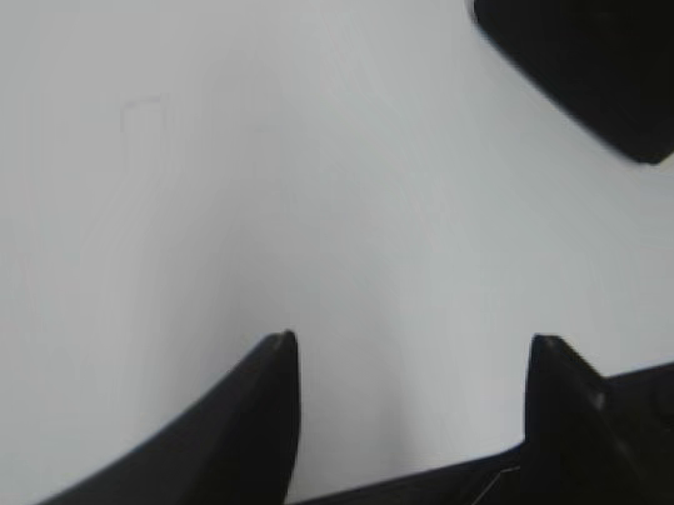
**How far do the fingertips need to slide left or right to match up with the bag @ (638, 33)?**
right 11.1cm

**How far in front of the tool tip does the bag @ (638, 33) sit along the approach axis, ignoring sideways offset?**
21.3cm

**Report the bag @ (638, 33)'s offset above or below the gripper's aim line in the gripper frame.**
up 5.0cm

